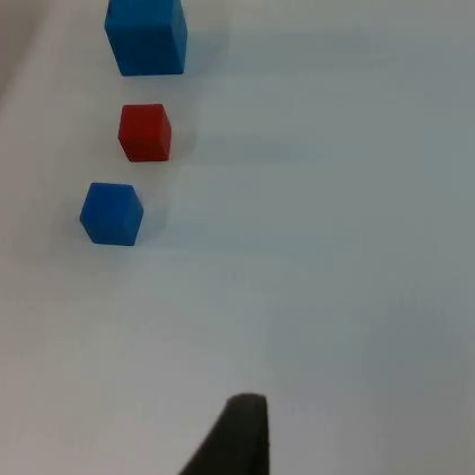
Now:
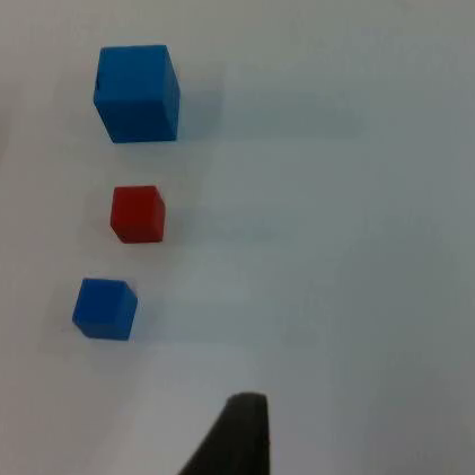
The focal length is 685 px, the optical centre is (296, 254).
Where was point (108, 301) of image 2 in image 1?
[116, 204]
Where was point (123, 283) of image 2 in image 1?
[130, 188]
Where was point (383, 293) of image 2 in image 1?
[382, 205]
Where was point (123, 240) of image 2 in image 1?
[130, 159]
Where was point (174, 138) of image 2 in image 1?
[181, 71]
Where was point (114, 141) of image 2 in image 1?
[122, 72]
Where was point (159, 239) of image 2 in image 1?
[165, 158]
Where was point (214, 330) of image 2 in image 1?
[218, 237]
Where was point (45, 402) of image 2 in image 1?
[51, 300]
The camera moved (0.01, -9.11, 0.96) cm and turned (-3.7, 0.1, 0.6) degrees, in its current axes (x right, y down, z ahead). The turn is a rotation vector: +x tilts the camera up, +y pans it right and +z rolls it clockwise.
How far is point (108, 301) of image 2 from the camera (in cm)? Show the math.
Same point in image 1: (116, 204)
Lens distortion: small
Corrected for the turn = (116, 204) rotated by (3.7, -0.1, -0.6) degrees = (113, 161)
Parallax in y = 161 - 301 = -140 px
Pixels from centre = 161 - 254 = -93 px
Depth = (focal length × move down - pixels from centre × move ahead) / parallax = (685 × (-9.11) - (-93) × 0.96) / (-140) = (-6240.35 - (-89.28)) / (-140) = -6151.07 / (-140) = 43.9 cm
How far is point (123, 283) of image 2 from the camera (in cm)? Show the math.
Same point in image 1: (130, 188)
Lens distortion: small
Corrected for the turn = (130, 188) rotated by (3.7, -0.1, -0.6) degrees = (126, 145)
Parallax in y = 145 - 283 = -138 px
Pixels from centre = 145 - 254 = -109 px
Depth = (focal length × move down - pixels from centre × move ahead) / parallax = (685 × (-9.11) - (-109) × 0.96) / (-138) = (-6240.35 - (-104.64)) / (-138) = -6135.71 / (-138) = 44.5 cm
